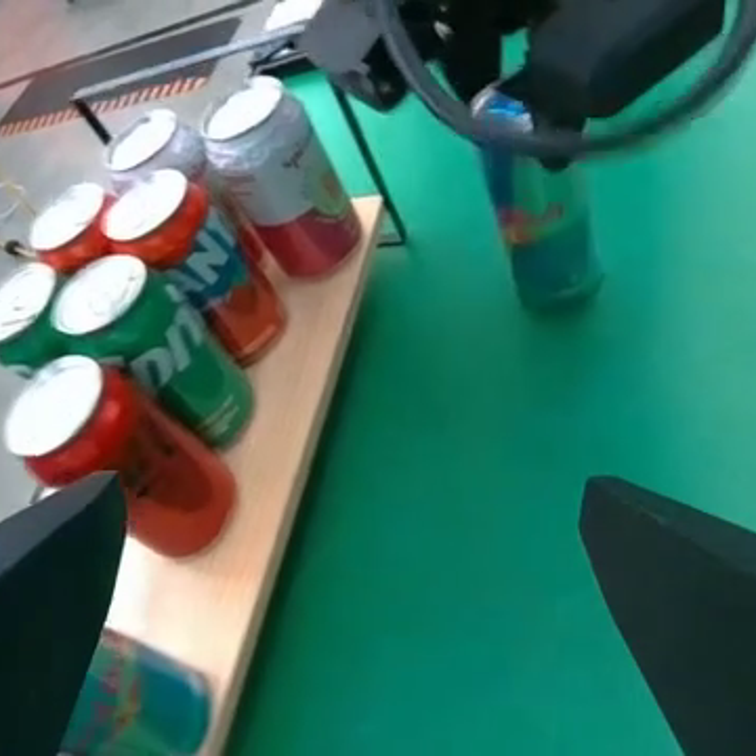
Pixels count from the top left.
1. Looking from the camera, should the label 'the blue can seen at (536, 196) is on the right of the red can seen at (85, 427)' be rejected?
no
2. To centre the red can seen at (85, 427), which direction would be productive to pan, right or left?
left
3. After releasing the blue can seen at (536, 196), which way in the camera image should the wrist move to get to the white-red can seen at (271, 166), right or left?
left
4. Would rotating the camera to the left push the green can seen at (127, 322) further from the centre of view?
no
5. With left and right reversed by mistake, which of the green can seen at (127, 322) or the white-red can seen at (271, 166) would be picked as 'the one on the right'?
the green can
